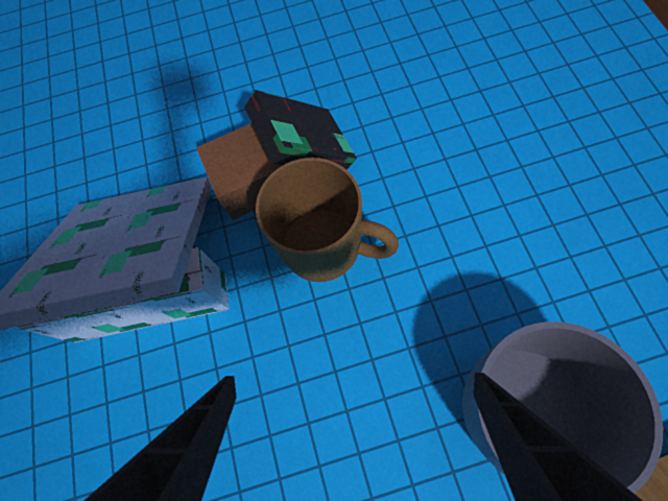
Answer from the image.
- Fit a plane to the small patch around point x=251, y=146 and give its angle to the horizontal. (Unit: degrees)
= 0
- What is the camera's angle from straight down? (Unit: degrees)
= 21
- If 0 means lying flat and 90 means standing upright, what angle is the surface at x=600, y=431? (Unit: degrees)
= 84
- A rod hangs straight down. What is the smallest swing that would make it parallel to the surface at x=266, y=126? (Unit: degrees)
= 46
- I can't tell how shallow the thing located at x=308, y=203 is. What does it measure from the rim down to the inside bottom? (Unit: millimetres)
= 71
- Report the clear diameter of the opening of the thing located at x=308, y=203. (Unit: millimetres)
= 67
